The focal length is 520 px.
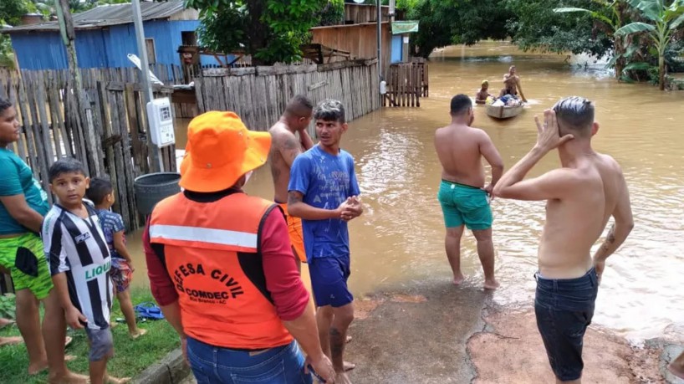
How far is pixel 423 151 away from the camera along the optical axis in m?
10.9

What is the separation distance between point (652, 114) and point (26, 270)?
51.1 ft

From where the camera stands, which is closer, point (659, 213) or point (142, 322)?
point (142, 322)

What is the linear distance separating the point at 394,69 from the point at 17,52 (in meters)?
14.4

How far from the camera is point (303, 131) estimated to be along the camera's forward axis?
4.32 m

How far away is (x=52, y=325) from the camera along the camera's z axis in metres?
3.15

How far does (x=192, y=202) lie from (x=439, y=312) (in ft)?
10.6

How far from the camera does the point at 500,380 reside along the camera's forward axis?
3.63 metres

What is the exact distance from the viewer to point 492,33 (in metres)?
32.3

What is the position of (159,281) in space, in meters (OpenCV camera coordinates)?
(-0.76, 0.37, 2.16)

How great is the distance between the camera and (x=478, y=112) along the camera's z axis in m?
14.9

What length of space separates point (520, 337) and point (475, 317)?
0.46m

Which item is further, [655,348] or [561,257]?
[655,348]

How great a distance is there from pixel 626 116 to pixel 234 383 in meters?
14.8

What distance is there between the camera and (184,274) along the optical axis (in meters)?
2.00

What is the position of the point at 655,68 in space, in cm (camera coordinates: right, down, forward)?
(1195, -472, 1975)

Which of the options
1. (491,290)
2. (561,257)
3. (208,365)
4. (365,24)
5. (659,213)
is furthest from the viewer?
(365,24)

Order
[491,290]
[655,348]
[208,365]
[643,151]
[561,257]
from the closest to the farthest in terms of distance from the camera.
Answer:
1. [208,365]
2. [561,257]
3. [655,348]
4. [491,290]
5. [643,151]

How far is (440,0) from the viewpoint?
31016 mm

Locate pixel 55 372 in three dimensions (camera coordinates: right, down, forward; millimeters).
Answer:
(-1749, 1103, 3162)

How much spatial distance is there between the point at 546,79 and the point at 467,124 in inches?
803

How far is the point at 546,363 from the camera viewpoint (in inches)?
150

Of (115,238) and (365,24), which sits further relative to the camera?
(365,24)
